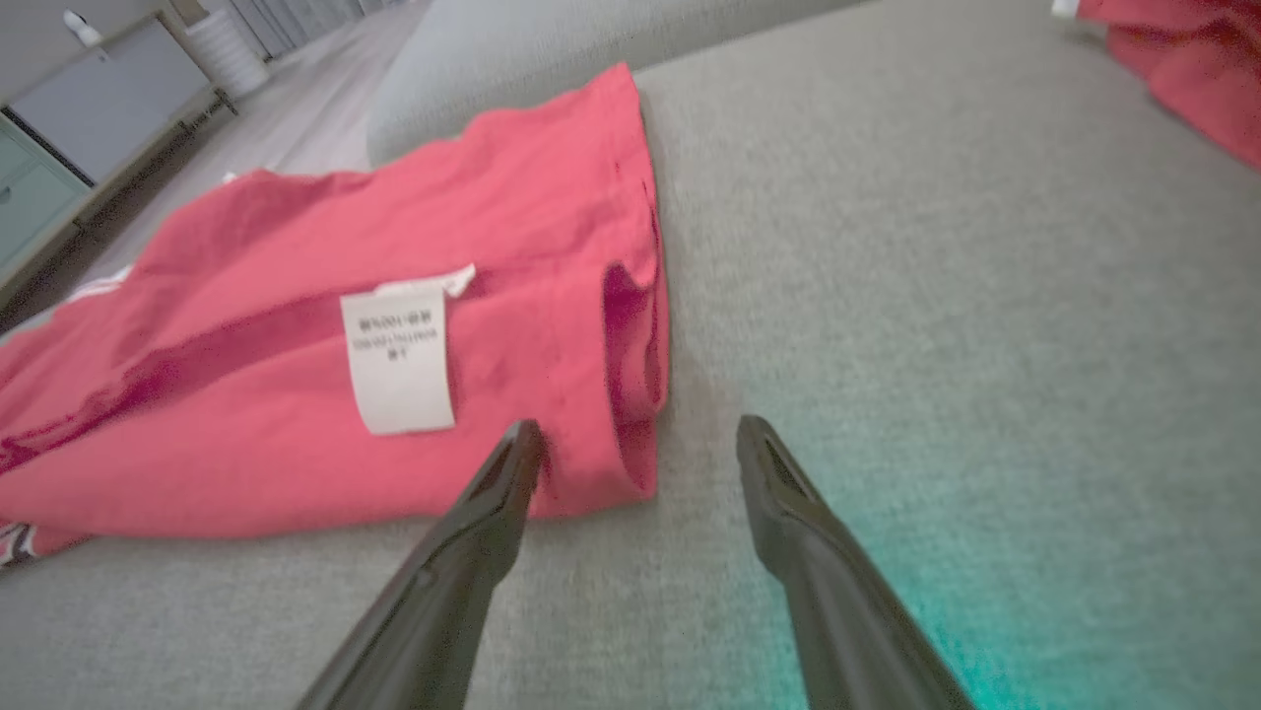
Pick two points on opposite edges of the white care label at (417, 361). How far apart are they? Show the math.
Physical span ≈ 3.6 cm
Endpoints: (406, 282), (427, 430)
Apparent span = √((427 - 406)² + (430 - 282)²) = 149 px
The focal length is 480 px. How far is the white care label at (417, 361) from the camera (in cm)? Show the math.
Distance = focal length · physical span / apparent span = 480 · 3.6 / 149 = 11.6 cm
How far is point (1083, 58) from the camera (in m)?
0.156
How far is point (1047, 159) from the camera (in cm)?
13.1
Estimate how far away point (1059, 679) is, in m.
0.072
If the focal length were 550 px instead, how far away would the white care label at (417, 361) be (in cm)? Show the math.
Distance = focal length · physical span / apparent span = 550 · 3.6 / 149 = 13.3 cm
